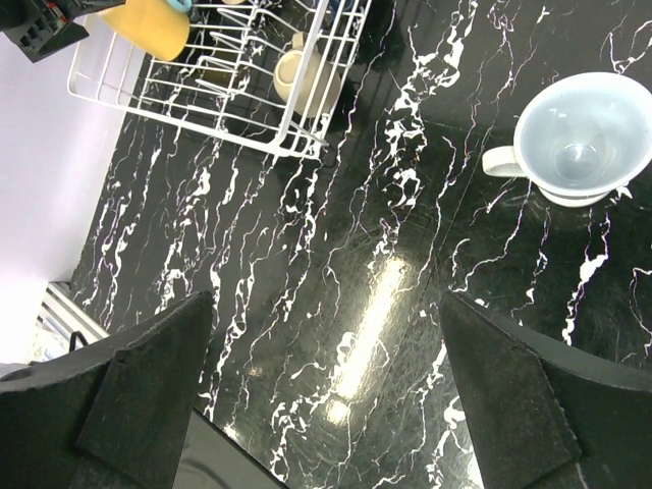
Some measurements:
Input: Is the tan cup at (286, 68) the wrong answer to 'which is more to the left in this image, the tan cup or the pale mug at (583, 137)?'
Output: No.
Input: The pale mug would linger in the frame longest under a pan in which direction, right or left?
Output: Right.
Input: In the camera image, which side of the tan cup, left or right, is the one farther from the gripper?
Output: Left.
